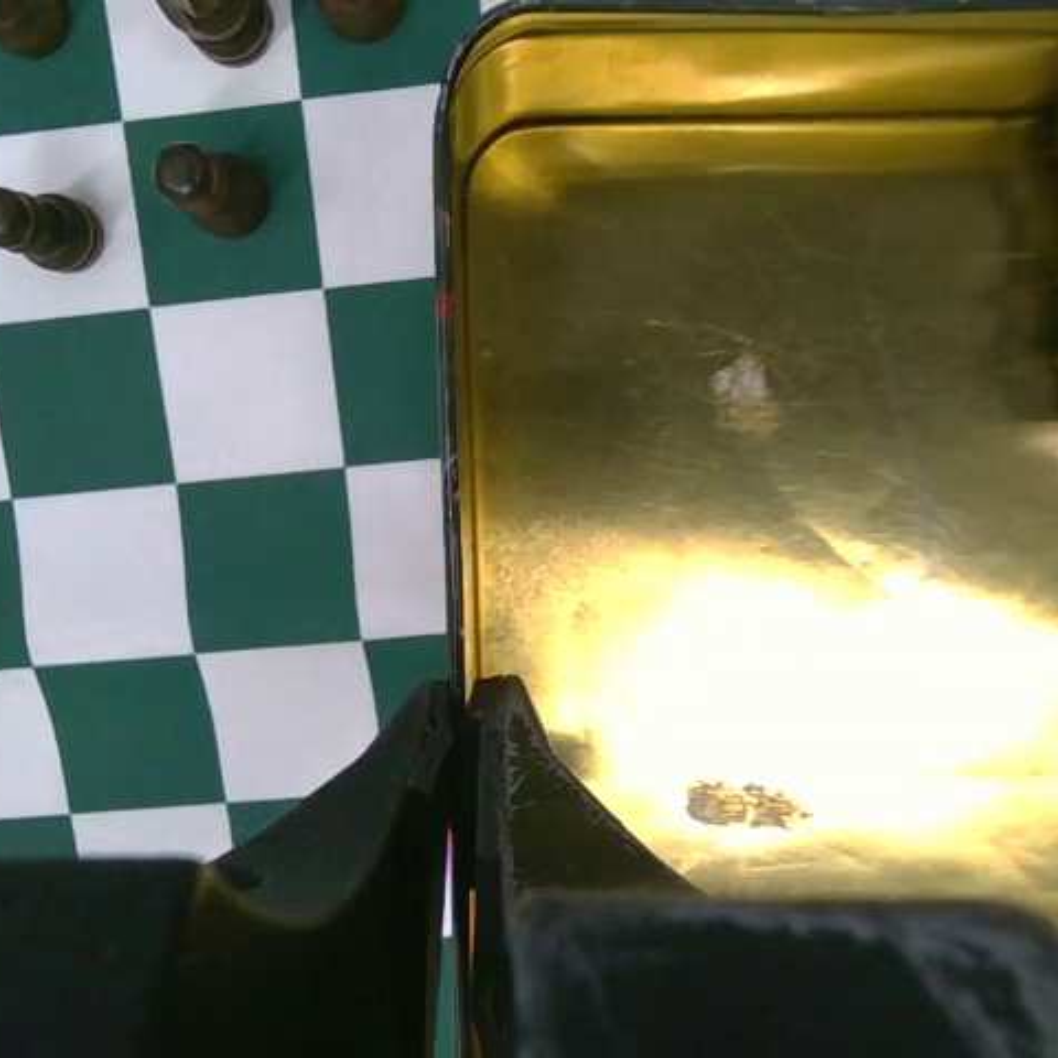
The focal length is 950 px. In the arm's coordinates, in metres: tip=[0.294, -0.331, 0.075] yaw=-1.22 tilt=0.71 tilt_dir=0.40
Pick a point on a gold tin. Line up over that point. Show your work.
Gold tin: pixel (900, 607)
Where the gripper would land: (495, 645)
Gap right in the picture: about 0.078 m
Gap up in the picture: about 0.007 m
Picture right, in the arm's axes = (cos(yaw), sin(yaw)) = (cos(-1.22), sin(-1.22)) = (0.344, -0.939)
Picture up, in the arm's axes = (-sin(yaw), cos(yaw)) = (0.939, 0.344)
Move = gap right * picture right + gap up * picture up = 0.078 * (0.344, -0.939) + 0.007 * (0.939, 0.344) = (0.033, -0.071) m
New position = tip + move = (0.294, -0.331) + (0.033, -0.071) = (0.327, -0.402) m
Length of the move = sqrt(0.033^2 + (-0.071)^2) = 0.078 m
Lined up to begin with (within 0.02 m)? 0.078 >= 0.02, so no
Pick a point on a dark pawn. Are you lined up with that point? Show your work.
Dark pawn: pixel (36, 225)
Where the gripper would land: (495, 645)
Gap right in the picture: about -0.086 m
Gap up in the picture: about 0.079 m
Picture right, in the arm's axes = (cos(yaw), sin(yaw)) = (cos(-1.22), sin(-1.22)) = (0.344, -0.939)
Picture up, in the arm's axes = (-sin(yaw), cos(yaw)) = (0.939, 0.344)
Move = gap right * picture right + gap up * picture up = -0.086 * (0.344, -0.939) + 0.079 * (0.939, 0.344) = (0.045, 0.108) m
New position = tip + move = (0.294, -0.331) + (0.045, 0.108) = (0.339, -0.223) m
Length of the move = sqrt(0.045^2 + 0.108^2) = 0.117 m
Lined up (within 0.02 m)? 0.117 >= 0.02, so no
